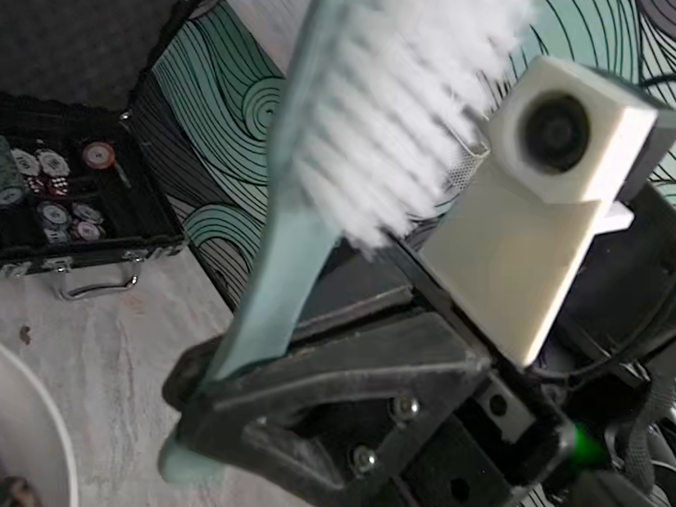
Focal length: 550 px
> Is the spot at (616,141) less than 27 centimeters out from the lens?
yes
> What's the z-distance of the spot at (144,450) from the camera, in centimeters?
56.3 centimeters
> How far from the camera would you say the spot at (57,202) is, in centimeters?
61.3 centimeters
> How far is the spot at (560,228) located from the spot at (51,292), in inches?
21.8 inches
